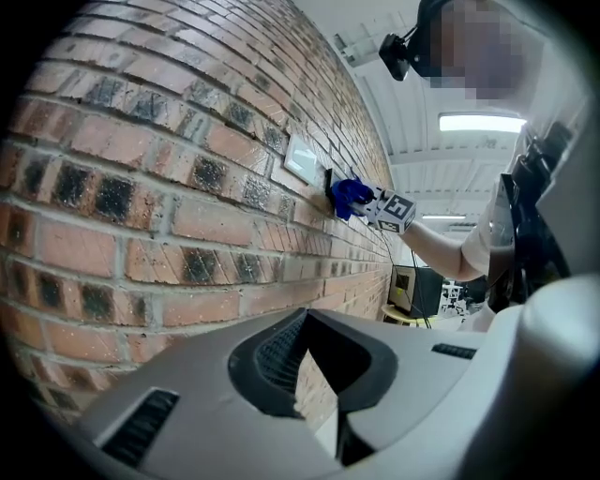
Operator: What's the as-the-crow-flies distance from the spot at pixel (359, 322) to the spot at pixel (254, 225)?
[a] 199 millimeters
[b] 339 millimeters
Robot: a
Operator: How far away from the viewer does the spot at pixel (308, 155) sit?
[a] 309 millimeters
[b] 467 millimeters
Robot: a
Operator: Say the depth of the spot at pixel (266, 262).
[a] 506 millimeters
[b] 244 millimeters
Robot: b
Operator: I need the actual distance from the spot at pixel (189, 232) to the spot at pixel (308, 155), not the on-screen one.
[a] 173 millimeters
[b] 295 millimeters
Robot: b
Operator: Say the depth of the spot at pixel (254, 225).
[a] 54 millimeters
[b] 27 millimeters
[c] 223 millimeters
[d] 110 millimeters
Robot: c
